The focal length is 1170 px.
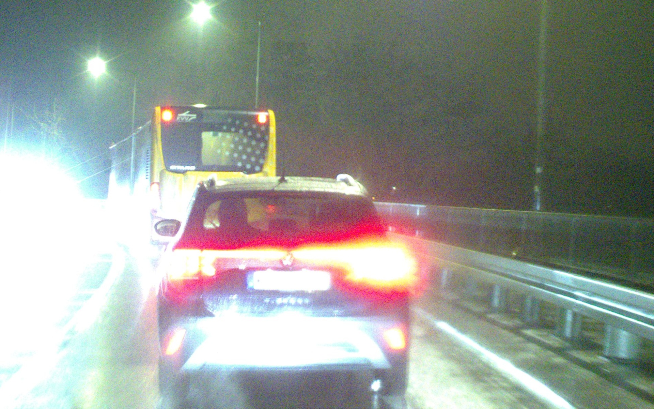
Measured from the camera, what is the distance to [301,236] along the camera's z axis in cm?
704

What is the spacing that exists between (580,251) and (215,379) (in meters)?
12.8

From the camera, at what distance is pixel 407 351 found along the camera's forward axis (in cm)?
707

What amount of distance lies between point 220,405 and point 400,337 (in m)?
1.17

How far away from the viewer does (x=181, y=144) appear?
22.4 meters

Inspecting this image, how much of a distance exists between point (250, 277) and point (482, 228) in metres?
18.0

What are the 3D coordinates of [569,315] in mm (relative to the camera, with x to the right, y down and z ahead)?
(2192, 1021, 10449)

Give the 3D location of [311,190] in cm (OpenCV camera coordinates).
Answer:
(-8, -6, 720)

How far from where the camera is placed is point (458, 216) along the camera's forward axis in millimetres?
26074

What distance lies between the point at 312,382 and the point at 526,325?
5.46m

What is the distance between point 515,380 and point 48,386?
353 centimetres

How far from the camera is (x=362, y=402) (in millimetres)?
7386

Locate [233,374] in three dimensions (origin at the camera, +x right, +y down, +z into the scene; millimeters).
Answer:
(-540, 1026, 6912)

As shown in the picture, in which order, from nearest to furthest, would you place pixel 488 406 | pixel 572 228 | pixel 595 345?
pixel 488 406
pixel 595 345
pixel 572 228

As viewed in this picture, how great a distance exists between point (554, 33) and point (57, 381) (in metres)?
14.7

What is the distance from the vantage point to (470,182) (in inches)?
1946

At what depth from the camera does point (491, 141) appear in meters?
53.2

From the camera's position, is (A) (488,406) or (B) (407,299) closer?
(B) (407,299)

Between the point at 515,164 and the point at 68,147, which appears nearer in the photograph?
the point at 515,164

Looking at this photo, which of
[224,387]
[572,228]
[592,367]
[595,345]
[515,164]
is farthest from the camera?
[515,164]

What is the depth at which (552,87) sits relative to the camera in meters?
21.3

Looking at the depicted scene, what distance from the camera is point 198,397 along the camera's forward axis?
6883 mm

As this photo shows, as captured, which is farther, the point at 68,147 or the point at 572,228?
the point at 68,147
